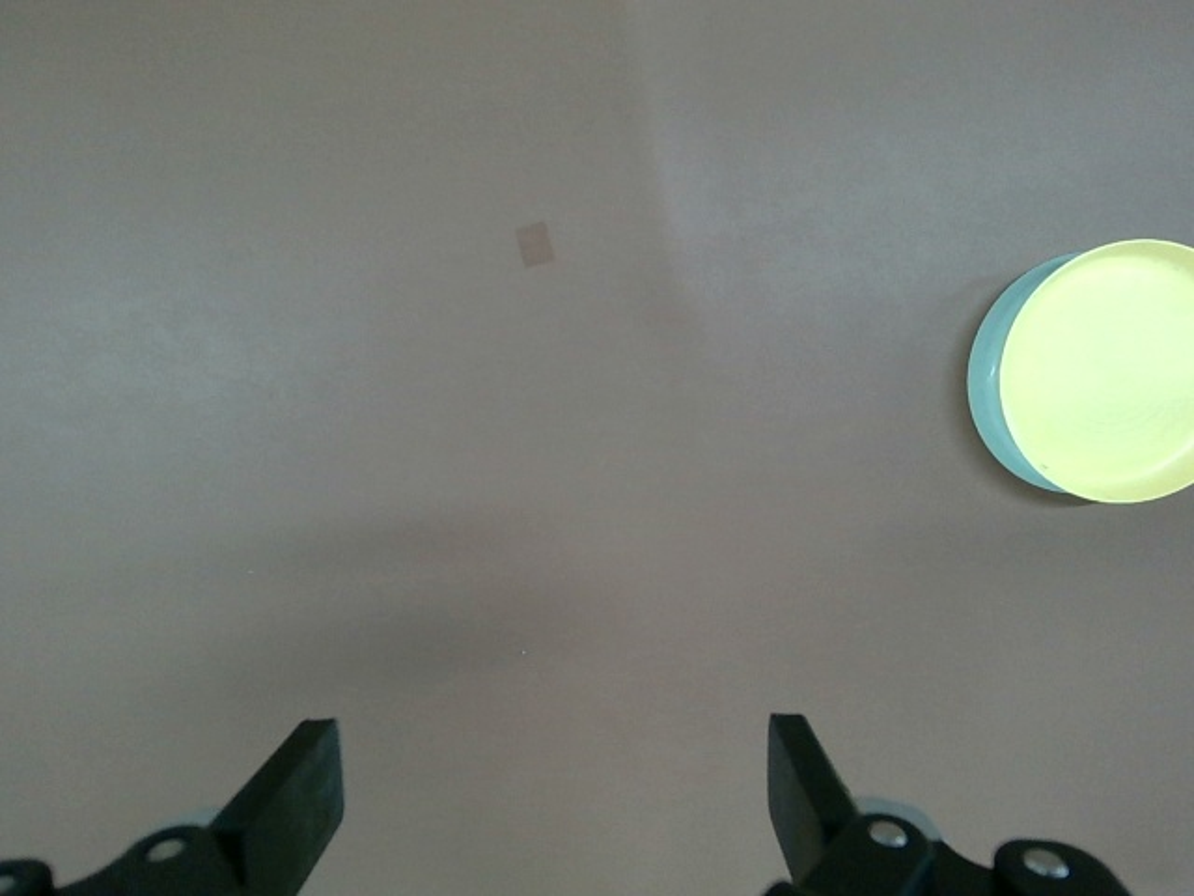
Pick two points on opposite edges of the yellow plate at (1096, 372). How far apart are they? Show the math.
Physical span ~ 18.0 cm
Edge pixels: (1096, 249), (1096, 499)
Apparent span = 499 - 249 = 250 px
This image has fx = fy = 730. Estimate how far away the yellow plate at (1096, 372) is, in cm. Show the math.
Distance = focal length * physical span / apparent span = 730 * 18.0 / 250 = 52.6 cm
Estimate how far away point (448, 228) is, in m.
0.539
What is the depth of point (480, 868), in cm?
60.3
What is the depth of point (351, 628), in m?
0.579
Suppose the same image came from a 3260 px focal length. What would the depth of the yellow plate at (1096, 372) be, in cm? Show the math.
Distance = focal length * physical span / apparent span = 3260 * 18.0 / 250 = 234.7 cm
